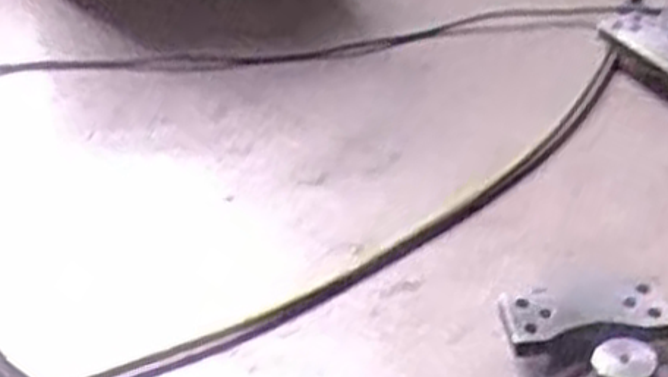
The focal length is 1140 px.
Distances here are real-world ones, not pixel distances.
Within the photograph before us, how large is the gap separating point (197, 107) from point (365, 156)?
212 millimetres

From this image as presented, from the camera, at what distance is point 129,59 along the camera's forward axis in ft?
5.183

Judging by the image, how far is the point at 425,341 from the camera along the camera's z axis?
1029 millimetres

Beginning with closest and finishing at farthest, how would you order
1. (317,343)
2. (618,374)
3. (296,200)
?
(618,374) → (317,343) → (296,200)

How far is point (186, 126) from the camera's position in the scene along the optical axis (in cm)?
133.4

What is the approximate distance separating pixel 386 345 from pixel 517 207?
0.694 ft

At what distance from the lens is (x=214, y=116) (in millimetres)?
1321

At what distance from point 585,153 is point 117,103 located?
1.914ft

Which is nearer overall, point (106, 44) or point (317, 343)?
point (317, 343)

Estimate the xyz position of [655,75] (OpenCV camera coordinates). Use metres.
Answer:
(0.387, -0.136, 1.354)

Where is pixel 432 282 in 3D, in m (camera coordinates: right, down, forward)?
(0.095, 0.090, 1.091)

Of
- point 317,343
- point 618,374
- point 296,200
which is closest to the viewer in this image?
point 618,374

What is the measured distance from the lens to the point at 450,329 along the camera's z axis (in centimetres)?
103.1

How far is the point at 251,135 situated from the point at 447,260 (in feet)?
0.999

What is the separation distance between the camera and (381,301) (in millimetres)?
1089

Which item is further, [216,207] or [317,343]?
[216,207]

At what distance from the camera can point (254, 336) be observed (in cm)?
108.3

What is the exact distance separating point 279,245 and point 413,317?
0.197 meters

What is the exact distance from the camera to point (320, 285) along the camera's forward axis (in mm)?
1150

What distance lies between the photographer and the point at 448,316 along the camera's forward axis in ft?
3.433

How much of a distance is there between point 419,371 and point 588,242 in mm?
243

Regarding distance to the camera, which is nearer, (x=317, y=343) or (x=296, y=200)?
(x=317, y=343)

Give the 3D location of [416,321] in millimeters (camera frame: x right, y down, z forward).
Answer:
(77, 124, 1056)
